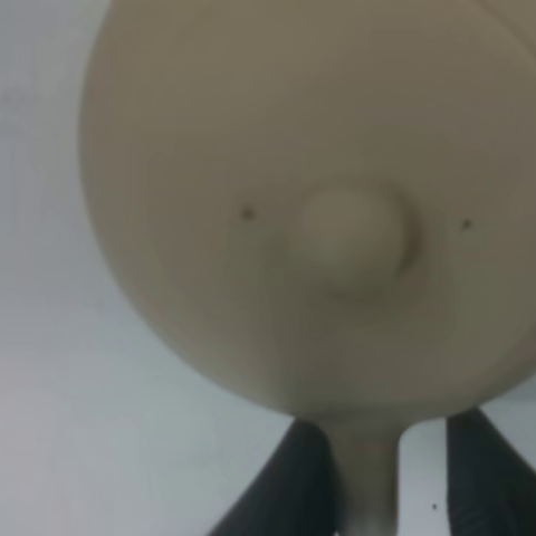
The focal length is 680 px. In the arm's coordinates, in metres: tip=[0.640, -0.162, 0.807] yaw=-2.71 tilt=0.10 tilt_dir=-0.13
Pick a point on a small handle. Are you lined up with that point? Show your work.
Small handle: pixel (366, 486)
Spot straight below the gripper: (371, 438)
Gap right in the picture ~ 0.000 m
Gap up in the picture ~ -0.001 m
Picture right, in the arm's axes = (cos(yaw), sin(yaw)) = (cos(-2.71), sin(-2.71)) = (-0.908, -0.418)
Picture up, in the arm's axes = (-sin(yaw), cos(yaw)) = (0.418, -0.908)
Move = gap right * picture right + gap up * picture up = 0.000 * (-0.908, -0.418) + (-0.001) * (0.418, -0.908) = (0.000, 0.001) m
New position = tip + move = (0.640, -0.162) + (0.000, 0.001) = (0.640, -0.161) m
Distance to move = sqrt(0.000**2 + 0.001**2) = 0.001 m
Lined up (within 0.02 m)? 0.001 < 0.02, so yes
